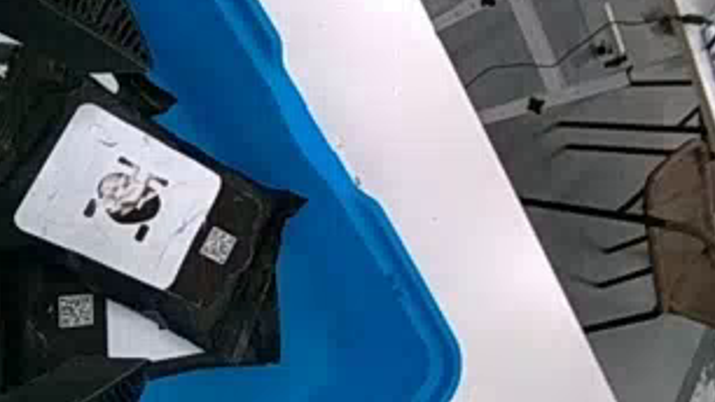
Q1. Depth of the small printed square at (220, 241) from the viewer?
A1. 23.4 centimeters

Q2. In the real world, how wide is the white label at (120, 197)?
A2. 6.4 centimeters

